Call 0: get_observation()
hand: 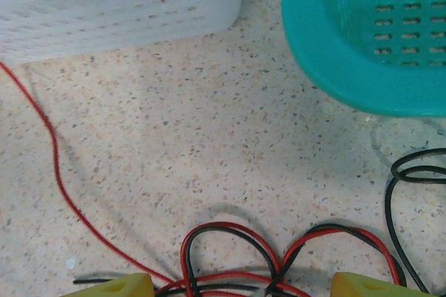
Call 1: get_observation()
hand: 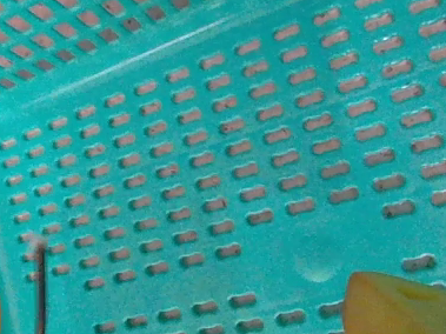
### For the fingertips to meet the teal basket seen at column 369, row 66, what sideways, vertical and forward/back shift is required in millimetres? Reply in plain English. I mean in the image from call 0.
Your fingertips get to the teal basket seen at column 369, row 66 if you move the hand 33 mm right, 66 mm up and 13 mm forward.

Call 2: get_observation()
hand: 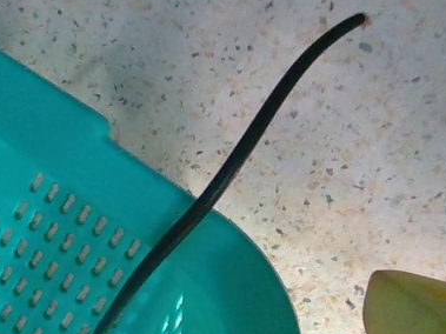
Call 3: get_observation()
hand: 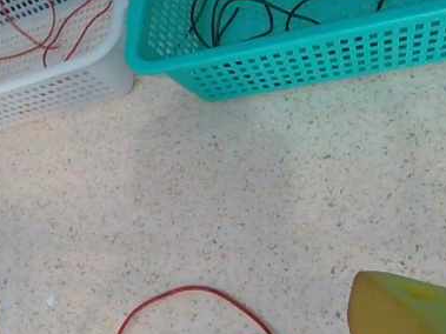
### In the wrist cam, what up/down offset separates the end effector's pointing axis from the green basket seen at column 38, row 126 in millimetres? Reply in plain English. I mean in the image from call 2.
Aligning the fingers with the green basket seen at column 38, row 126, as seen in the wrist camera, takes a vertical move of 28 mm up.

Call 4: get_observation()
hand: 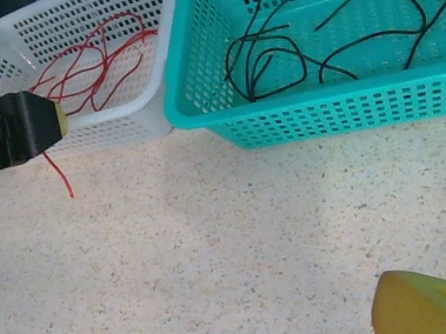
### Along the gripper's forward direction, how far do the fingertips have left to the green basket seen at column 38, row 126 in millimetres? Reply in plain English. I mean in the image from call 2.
Measured along the approach axis, the fingertips are short of the green basket seen at column 38, row 126 by 21 mm.

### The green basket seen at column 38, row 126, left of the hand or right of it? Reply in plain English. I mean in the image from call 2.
Measured against the claw, the green basket seen at column 38, row 126 lies left.

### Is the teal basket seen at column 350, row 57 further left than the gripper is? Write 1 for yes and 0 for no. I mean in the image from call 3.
0

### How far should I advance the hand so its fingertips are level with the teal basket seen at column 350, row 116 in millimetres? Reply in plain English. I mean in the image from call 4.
In the gripper's forward direction, the gap from the tips to the teal basket seen at column 350, row 116 measures 298 mm.

